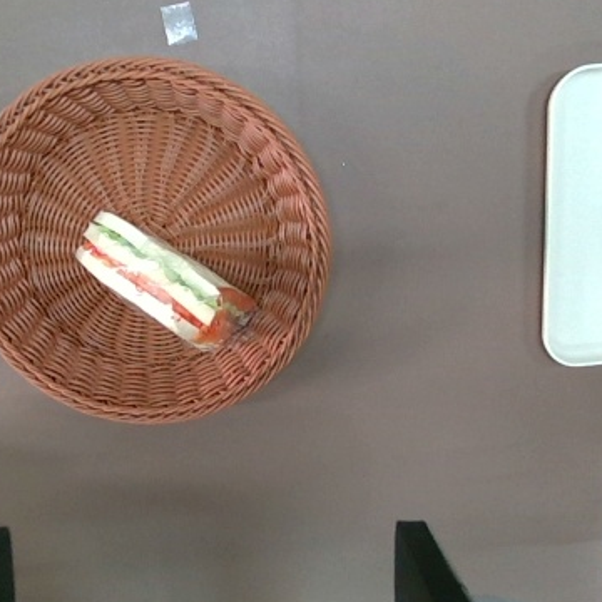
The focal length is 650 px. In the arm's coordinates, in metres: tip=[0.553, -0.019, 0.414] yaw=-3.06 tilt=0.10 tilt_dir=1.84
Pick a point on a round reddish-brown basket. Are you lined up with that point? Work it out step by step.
Round reddish-brown basket: pixel (154, 142)
Where the gripper would land: (220, 231)
Error right in the picture ≈ -0.053 m
Error up in the picture ≈ 0.074 m
Picture right, in the arm's axes = (cos(yaw), sin(yaw)) = (cos(-3.06), sin(-3.06)) = (-0.997, -0.082)
Picture up, in the arm's axes = (-sin(yaw), cos(yaw)) = (0.082, -0.997)
Move = error right × picture right + error up × picture up = -0.053 × (-0.997, -0.082) + 0.074 × (0.082, -0.997) = (0.059, -0.069) m
New position = tip + move = (0.553, -0.019) + (0.059, -0.069) = (0.612, -0.088) m
Distance to move = √(0.059² + (-0.069)²) = 0.091 m
Lined up (within 0.02 m)? 0.091 ≥ 0.02, so no
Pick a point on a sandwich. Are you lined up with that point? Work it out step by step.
Sandwich: pixel (188, 298)
Where the gripper would land: (220, 231)
Error right in the picture ≈ -0.023 m
Error up in the picture ≈ -0.031 m
Picture right, in the arm's axes = (cos(yaw), sin(yaw)) = (cos(-3.06), sin(-3.06)) = (-0.997, -0.082)
Picture up, in the arm's axes = (-sin(yaw), cos(yaw)) = (0.082, -0.997)
Move = error right × picture right + error up × picture up = -0.023 × (-0.997, -0.082) + (-0.031) × (0.082, -0.997) = (0.020, 0.033) m
New position = tip + move = (0.553, -0.019) + (0.020, 0.033) = (0.573, 0.014) m
Distance to move = √(0.020² + 0.033²) = 0.039 m
Lined up (within 0.02 m)? 0.039 ≥ 0.02, so no
